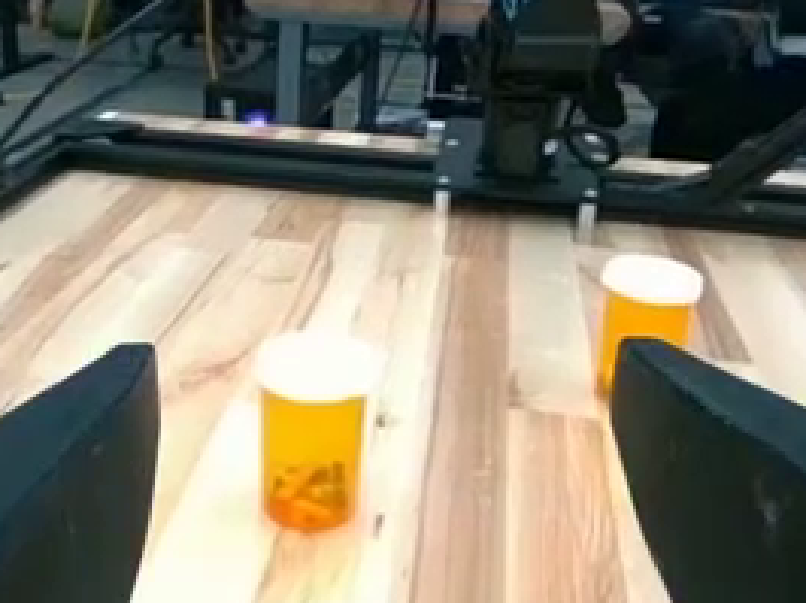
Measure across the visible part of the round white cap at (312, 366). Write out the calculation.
Real size: about 4.9 cm
Edge pixels: (256, 366), (383, 366)
Apparent size = 383 - 256 = 127 px
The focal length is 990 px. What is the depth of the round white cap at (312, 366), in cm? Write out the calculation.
Depth = focal length * real size / apparent size = 990 * 4.9 / 127 = 38.2 cm
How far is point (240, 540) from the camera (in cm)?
38.1
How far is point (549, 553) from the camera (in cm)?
38.2
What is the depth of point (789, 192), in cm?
77.6
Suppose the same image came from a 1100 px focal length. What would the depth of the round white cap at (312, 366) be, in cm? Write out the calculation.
Depth = focal length * real size / apparent size = 1100 * 4.9 / 127 = 42.4 cm
